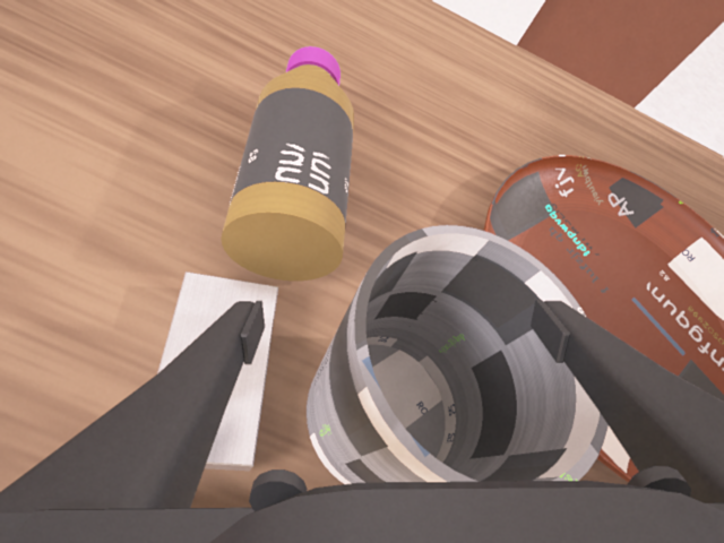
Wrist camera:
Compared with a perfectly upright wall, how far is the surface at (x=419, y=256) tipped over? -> 3 degrees.
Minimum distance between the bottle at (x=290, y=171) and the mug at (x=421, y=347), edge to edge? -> 27 mm.
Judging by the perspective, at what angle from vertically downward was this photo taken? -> 35 degrees.
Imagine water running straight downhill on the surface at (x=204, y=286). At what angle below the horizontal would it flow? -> 0 degrees.
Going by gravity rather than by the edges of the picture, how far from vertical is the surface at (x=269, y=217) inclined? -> 2 degrees.
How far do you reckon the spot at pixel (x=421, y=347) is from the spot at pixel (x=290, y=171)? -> 93 mm.
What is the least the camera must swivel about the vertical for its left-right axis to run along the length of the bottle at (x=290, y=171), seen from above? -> 87 degrees.
